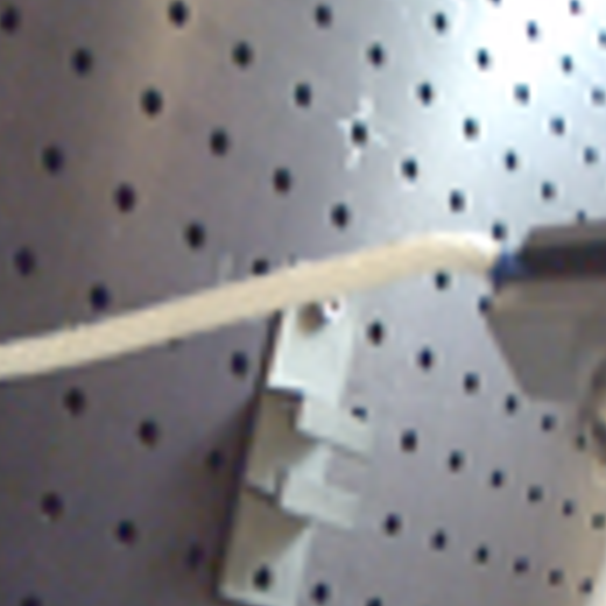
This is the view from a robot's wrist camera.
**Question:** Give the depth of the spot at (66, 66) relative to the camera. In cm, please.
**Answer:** 21.4 centimetres or so.

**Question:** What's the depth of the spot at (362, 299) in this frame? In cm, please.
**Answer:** Estimated at 26.6 centimetres.

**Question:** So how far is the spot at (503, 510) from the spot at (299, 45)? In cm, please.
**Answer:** About 16.6 centimetres.

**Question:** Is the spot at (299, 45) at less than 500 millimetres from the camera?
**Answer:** Yes

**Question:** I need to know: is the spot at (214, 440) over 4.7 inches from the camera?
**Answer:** Yes

